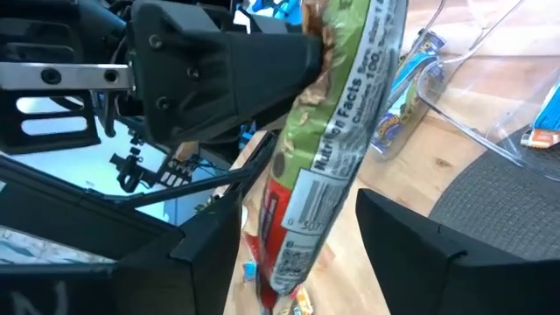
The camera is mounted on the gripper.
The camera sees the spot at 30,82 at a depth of 0.102 m.
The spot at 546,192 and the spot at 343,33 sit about 0.265 m from each other.
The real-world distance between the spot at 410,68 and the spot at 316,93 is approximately 0.365 m.
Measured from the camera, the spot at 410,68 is 0.391 m away.
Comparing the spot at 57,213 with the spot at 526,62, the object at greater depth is the spot at 57,213.
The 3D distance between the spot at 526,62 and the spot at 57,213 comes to 0.779 m.
